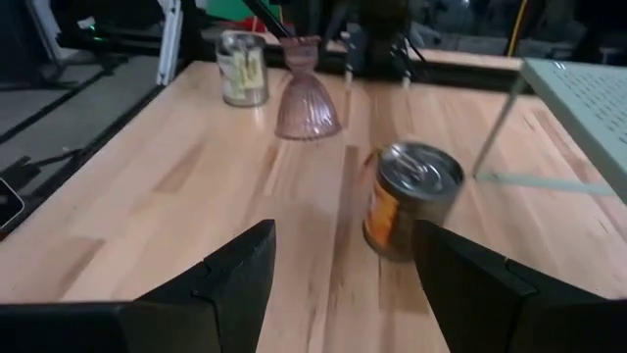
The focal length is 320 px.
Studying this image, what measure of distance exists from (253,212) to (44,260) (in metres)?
0.19

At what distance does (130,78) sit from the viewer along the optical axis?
1.810ft

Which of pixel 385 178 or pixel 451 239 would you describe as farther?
pixel 385 178

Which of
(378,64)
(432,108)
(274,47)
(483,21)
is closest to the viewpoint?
(432,108)

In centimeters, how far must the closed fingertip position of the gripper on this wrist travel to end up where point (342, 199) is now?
25.4

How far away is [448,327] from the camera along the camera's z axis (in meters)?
0.08

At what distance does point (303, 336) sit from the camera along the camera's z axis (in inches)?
9.81

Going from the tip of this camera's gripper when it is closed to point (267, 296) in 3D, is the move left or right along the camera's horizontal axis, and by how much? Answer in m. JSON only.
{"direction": "left", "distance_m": 0.026}

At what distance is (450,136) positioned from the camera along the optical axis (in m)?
0.47

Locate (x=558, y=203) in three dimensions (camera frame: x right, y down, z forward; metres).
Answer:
(0.285, 0.031, 0.376)

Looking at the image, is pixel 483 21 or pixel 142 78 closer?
pixel 142 78

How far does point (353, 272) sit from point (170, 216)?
196 millimetres

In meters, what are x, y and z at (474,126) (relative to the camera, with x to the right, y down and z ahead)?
(0.242, -0.081, 0.496)

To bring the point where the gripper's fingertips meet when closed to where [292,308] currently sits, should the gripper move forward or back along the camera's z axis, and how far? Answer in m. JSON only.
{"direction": "forward", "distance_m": 0.156}

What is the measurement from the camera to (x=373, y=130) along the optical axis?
47.2 cm

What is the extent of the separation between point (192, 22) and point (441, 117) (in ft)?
1.54

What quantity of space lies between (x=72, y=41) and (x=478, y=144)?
2.562ft

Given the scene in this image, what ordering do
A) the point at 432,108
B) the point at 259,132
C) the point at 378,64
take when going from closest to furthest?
1. the point at 259,132
2. the point at 432,108
3. the point at 378,64

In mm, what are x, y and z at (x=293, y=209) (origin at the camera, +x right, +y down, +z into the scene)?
(-29, 35, 348)

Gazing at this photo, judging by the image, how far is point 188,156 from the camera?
0.41 m

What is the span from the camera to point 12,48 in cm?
208.3

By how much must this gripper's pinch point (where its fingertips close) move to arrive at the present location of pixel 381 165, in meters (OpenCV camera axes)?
(0.042, -0.029, 0.164)

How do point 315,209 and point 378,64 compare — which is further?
point 378,64

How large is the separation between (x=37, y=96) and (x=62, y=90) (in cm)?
13.5

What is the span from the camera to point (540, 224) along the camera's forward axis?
35.1 cm

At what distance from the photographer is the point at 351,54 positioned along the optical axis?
1.969 ft

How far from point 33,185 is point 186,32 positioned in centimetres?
37.5
